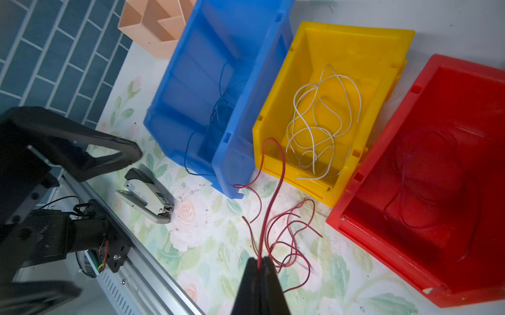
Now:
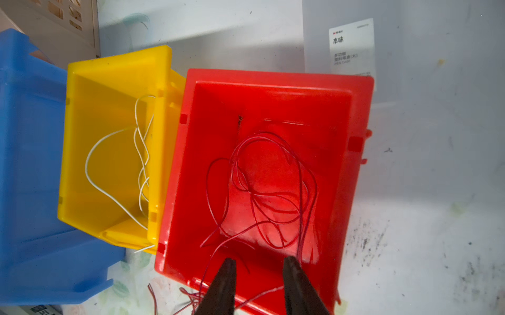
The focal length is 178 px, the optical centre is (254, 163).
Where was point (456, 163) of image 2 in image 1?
out of view
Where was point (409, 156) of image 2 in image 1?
out of view
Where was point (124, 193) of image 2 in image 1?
[278, 134]
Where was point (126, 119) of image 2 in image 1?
[303, 78]
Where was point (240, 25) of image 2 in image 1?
[436, 33]
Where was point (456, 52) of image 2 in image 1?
out of view
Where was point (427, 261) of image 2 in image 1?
out of view
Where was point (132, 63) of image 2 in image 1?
[370, 35]
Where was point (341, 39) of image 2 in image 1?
out of view
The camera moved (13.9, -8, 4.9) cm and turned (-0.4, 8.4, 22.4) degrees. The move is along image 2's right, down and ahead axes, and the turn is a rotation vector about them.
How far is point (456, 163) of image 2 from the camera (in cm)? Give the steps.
Same point in image 1: out of view, so can't triangulate
Estimated depth ≈ 14.2 cm
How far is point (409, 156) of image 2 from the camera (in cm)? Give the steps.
Same point in image 1: out of view, so can't triangulate
Estimated depth ≈ 15.2 cm
